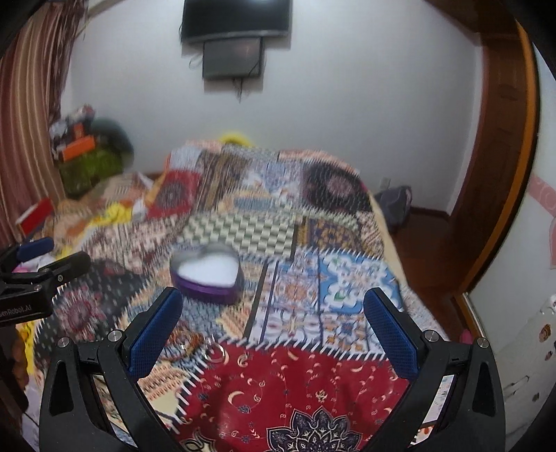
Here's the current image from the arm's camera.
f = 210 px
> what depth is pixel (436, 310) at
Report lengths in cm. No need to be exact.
approx. 93 centimetres
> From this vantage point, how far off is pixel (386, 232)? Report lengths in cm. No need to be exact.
approx. 62 centimetres
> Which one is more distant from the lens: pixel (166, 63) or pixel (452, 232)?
pixel (452, 232)
